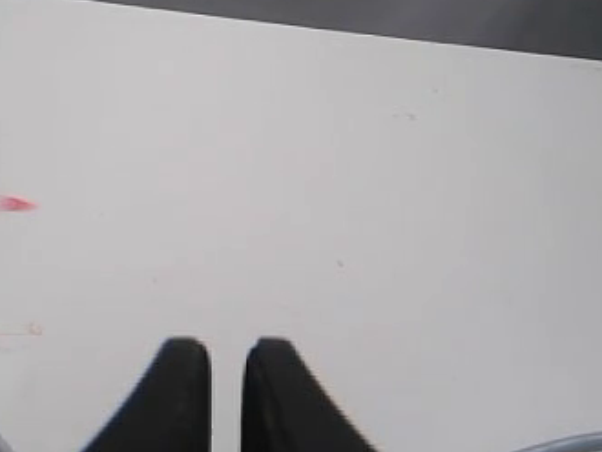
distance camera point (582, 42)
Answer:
Roughly 1161mm
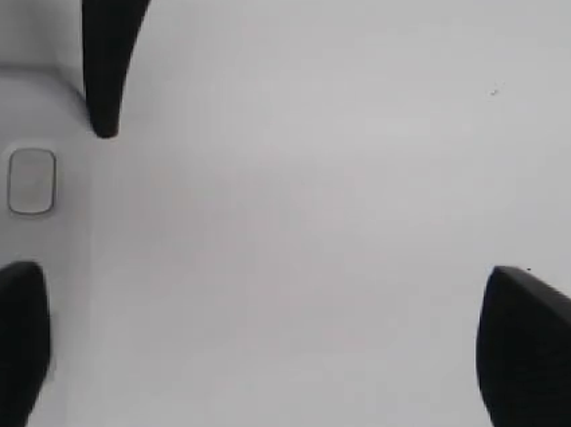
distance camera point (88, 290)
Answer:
Roughly 178mm
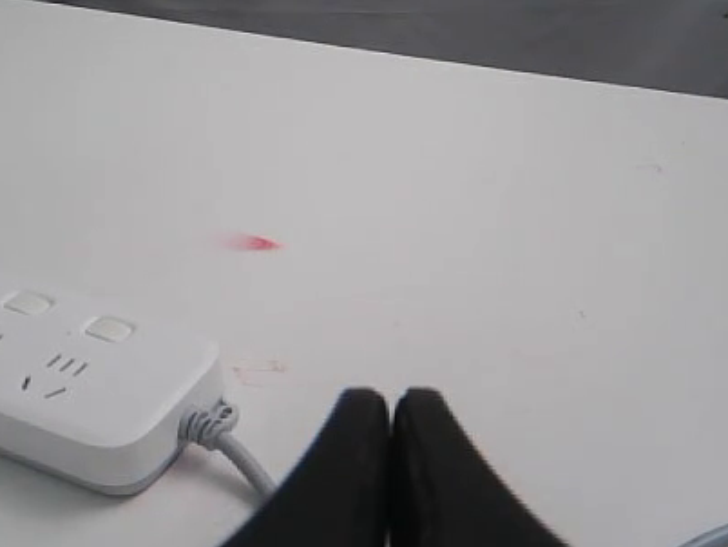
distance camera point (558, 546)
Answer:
Roughly 77mm
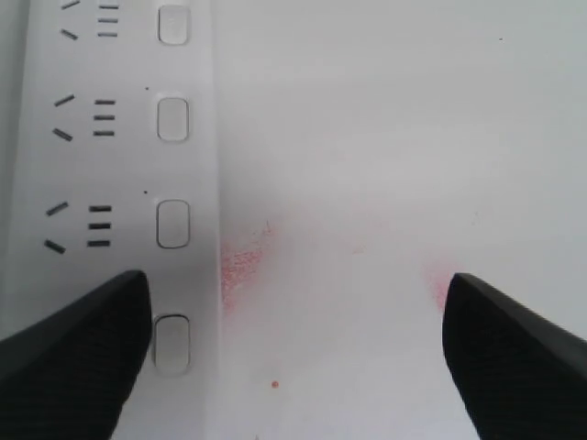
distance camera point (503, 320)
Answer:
Roughly 92mm
